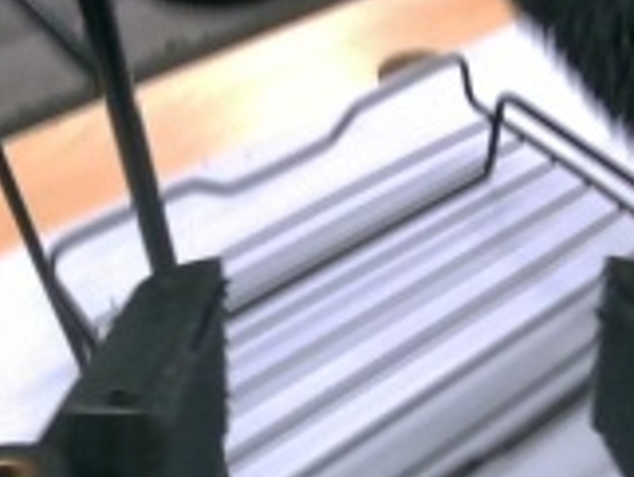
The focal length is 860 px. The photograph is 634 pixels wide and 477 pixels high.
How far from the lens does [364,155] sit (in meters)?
0.396

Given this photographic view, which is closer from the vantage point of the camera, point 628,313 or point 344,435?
point 628,313

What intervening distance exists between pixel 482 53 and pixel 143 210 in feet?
1.248

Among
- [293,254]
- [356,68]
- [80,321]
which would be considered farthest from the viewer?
[356,68]

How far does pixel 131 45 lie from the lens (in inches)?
60.99

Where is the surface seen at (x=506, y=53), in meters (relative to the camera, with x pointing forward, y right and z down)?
(0.455, 0.100, -0.098)

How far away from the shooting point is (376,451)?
0.933 feet

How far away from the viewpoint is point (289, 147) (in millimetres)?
400

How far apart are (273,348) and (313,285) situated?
3.5 cm

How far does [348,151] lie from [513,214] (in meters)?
0.082

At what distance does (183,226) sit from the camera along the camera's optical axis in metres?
0.362

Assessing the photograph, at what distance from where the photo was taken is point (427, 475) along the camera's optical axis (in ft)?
0.911

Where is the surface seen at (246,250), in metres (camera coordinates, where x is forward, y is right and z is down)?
(0.352, -0.029, 0.005)

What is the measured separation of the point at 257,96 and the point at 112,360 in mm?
383

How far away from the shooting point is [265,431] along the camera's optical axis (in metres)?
0.289

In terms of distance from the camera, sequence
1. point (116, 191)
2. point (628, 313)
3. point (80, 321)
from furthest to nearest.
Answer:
point (116, 191)
point (80, 321)
point (628, 313)

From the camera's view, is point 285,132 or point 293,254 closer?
point 293,254

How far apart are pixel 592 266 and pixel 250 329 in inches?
5.55

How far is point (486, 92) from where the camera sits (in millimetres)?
430

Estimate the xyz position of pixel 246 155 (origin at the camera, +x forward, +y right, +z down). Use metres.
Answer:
(0.396, -0.033, -0.038)

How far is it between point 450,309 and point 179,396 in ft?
0.853

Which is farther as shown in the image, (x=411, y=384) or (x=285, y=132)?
(x=285, y=132)

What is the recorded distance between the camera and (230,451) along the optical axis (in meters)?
0.285
